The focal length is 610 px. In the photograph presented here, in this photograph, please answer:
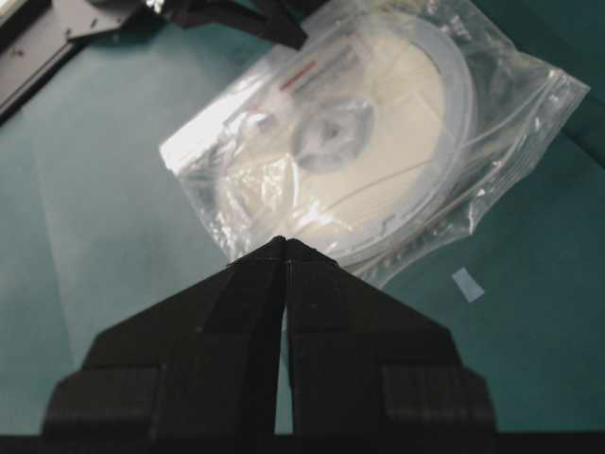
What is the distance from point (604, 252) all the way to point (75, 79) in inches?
18.58

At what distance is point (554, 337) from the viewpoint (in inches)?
10.31

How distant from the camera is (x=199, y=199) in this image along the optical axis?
1.337ft

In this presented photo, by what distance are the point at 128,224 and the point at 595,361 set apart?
312mm

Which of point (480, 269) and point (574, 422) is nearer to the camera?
point (574, 422)

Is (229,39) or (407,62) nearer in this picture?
(407,62)

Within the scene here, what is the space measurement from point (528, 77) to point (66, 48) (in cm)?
44.0

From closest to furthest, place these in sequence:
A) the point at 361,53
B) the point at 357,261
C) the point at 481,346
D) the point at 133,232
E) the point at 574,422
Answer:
the point at 574,422 → the point at 481,346 → the point at 357,261 → the point at 361,53 → the point at 133,232

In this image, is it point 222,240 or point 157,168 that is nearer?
point 222,240

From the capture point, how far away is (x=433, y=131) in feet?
1.08

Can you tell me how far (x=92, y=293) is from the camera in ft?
1.40

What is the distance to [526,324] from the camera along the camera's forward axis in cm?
27.0

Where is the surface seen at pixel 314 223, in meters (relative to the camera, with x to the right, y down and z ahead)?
(0.009, -0.007, 0.349)

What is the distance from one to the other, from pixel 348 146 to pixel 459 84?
0.07m

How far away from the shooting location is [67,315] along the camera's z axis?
43.1 centimetres

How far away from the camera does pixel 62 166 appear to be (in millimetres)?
512

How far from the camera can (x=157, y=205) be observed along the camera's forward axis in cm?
42.9

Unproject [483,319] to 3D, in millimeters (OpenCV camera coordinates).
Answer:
(84, 38, 280)

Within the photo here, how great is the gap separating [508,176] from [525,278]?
0.173ft

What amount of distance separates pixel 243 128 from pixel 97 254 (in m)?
0.14

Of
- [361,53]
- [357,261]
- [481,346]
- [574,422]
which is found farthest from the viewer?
[361,53]

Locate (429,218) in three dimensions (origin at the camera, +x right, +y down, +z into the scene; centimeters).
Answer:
(6.7, -0.9, 31.4)

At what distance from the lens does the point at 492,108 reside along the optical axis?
31.6 centimetres
